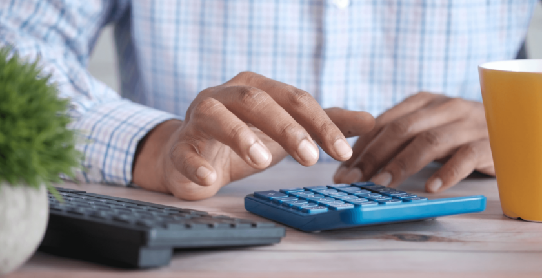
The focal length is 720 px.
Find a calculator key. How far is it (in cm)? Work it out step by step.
Location: (270, 194)
Edges: (254, 194), (287, 195)
Size in pixels = √((287 − 254)² + (195 − 194)²) = 33 px
True size ≈ 2.2 cm
Depth = focal length × true size ÷ size in pixels = 720 × 2.2 ÷ 33 = 48.0 cm
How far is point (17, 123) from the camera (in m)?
0.326
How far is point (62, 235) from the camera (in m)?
0.376
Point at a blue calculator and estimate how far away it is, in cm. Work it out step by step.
Location: (353, 207)
Edges: (244, 207), (484, 205)
Size in pixels = √((484 − 244)² + (207 − 205)²) = 240 px
True size ≈ 14.5 cm
Depth = focal length × true size ÷ size in pixels = 720 × 14.5 ÷ 240 = 43.5 cm
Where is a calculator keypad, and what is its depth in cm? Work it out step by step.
Location: (338, 197)
Edges: (255, 196), (424, 197)
Size in pixels = √((424 − 255)² + (197 − 196)²) = 169 px
True size ≈ 10.8 cm
Depth = focal length × true size ÷ size in pixels = 720 × 10.8 ÷ 169 = 46.0 cm
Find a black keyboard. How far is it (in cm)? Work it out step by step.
Location: (140, 231)
Edges: (48, 227), (284, 235)
Size in pixels = √((284 − 48)² + (235 − 227)²) = 236 px
True size ≈ 12.2 cm
Depth = focal length × true size ÷ size in pixels = 720 × 12.2 ÷ 236 = 37.2 cm
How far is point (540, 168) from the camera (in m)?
0.432
